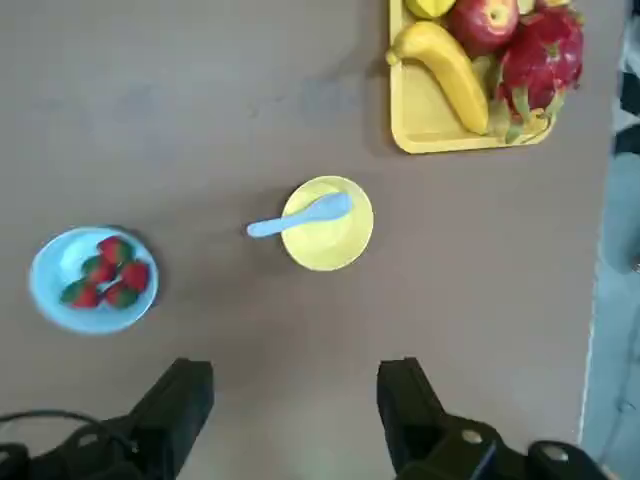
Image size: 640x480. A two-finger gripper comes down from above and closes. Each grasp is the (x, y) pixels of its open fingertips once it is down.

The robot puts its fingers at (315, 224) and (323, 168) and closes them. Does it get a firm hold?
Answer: Yes

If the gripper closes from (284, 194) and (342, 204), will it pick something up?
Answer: No

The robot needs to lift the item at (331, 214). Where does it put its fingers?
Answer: [[299, 172], [327, 225]]

